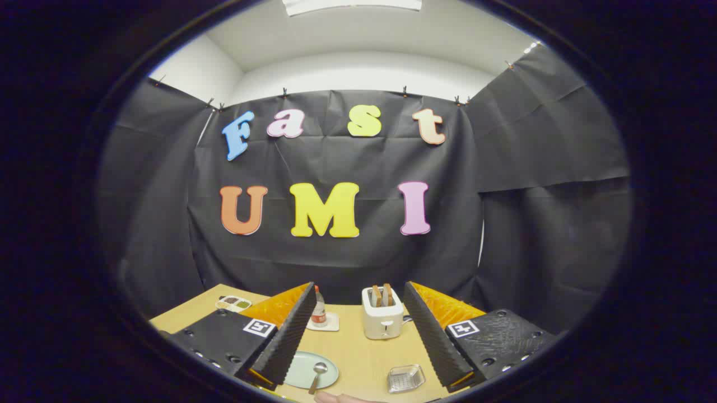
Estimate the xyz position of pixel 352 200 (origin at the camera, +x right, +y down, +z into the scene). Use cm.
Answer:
(-5.4, -3.2, 87.8)

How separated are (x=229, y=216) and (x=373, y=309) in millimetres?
905

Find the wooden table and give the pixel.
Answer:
[358, 347]

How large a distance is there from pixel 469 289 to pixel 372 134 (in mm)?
1185

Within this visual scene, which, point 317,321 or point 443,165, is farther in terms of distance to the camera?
point 443,165

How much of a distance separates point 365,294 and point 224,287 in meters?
0.80

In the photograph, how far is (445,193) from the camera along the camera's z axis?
0.90 m

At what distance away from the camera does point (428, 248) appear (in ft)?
2.95

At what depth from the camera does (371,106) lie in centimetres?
89.8

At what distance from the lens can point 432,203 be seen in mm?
892

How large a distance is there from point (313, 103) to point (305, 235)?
878mm

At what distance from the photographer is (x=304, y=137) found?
2.841 feet

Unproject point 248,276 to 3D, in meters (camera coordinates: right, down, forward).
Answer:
(-0.652, 0.455, 0.796)

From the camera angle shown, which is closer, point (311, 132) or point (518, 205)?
point (518, 205)

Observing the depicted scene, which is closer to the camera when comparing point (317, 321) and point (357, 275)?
point (317, 321)

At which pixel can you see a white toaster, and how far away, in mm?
(382, 319), 441 mm

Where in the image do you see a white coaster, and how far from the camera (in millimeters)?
[325,324], 532 millimeters

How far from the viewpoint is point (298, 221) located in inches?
33.57

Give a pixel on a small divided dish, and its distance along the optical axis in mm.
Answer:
(234,303), 536 mm

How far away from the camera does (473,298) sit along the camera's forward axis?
32.41 inches

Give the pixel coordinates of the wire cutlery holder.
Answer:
(405, 378)

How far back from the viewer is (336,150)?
876 mm

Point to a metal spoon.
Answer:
[319,370]
